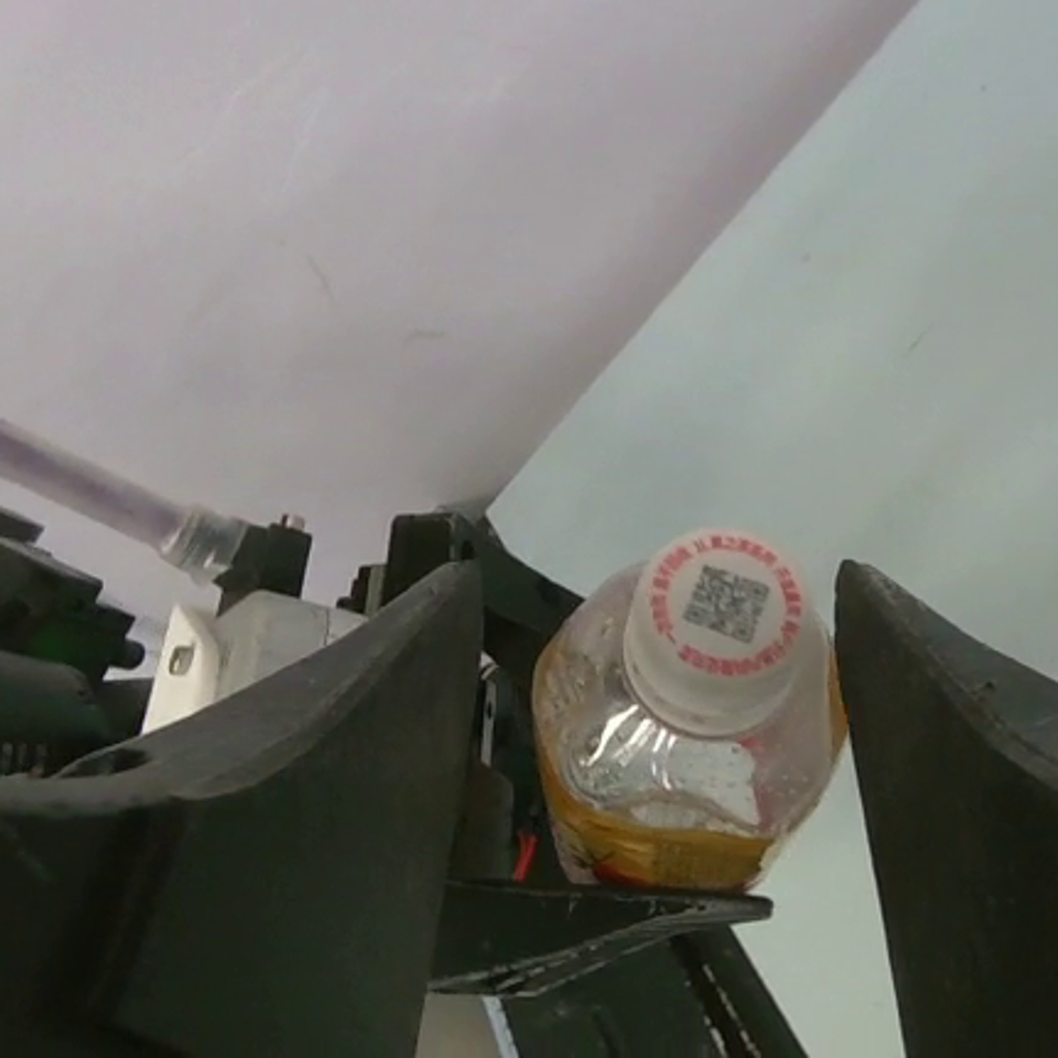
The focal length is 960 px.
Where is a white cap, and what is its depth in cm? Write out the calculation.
Position in the image: (727, 629)
Edges: (641, 701), (792, 563)
Size in the image = √((792 − 641)² + (701 − 563)²) = 205 px
Actual size ≈ 3.8 cm
Depth = focal length × actual size ÷ size in the image = 960 × 3.8 ÷ 205 = 17.8 cm
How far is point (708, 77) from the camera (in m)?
0.775
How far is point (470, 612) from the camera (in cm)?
13.8
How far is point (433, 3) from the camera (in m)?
0.662
